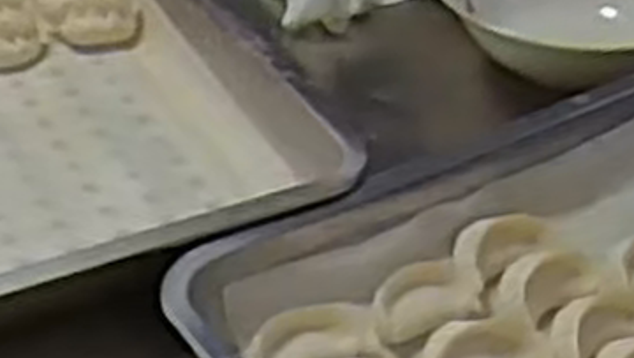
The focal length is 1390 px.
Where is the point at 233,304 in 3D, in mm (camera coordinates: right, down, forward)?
(-36, 54, 613)

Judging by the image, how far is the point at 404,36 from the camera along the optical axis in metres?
0.86

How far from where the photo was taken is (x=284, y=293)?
62.2 cm

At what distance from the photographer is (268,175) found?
27.56 inches

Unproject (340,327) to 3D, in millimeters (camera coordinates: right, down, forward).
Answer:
(10, 63, 598)

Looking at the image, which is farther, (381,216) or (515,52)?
(515,52)

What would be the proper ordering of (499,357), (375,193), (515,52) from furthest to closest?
(515,52) > (375,193) > (499,357)

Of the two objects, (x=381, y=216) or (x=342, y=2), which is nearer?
(x=381, y=216)

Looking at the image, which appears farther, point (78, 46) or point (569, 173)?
point (78, 46)

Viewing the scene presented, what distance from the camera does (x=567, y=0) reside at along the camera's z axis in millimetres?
826

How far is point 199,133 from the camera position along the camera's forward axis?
2.434ft

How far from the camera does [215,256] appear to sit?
0.60m

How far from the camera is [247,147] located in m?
0.72

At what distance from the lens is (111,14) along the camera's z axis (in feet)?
2.69

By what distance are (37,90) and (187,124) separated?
95 mm

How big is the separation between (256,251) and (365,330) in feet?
0.20

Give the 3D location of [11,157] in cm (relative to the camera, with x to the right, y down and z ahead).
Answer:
(-15.7, -1.1, 73.3)

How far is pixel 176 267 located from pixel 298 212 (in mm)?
65

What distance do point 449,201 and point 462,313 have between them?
0.06m

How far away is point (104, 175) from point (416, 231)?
0.17 meters

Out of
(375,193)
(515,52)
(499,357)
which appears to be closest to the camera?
(499,357)

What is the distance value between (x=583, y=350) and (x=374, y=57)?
1.062 ft

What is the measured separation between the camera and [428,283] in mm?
622
